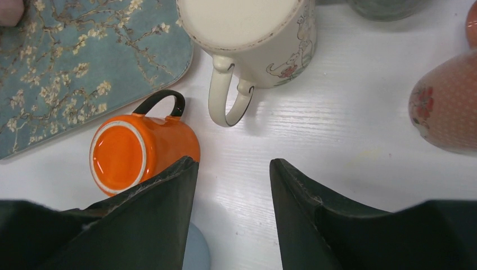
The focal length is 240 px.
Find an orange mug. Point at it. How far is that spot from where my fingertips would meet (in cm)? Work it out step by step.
Where the fingertips would meet: pixel (232, 163), depth ≈ 14.9 cm
Orange mug: pixel (141, 143), depth ≈ 22.0 cm
Forward = object depth - fingertip depth = 22.0 - 14.9 = 7.1 cm
Right of the fingertips ≈ -8.4 cm
Down from the fingertips ≈ -1.0 cm
Total distance = sqrt(forward^2 + right^2 + down^2) = sqrt(7.1^2 + (-8.4)^2 + (-1.0)^2) = 11.0 cm
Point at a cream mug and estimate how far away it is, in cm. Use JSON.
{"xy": [255, 34], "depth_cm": 16.3}
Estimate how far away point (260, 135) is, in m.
0.270
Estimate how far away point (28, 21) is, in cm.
40.6
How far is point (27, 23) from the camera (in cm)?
40.7
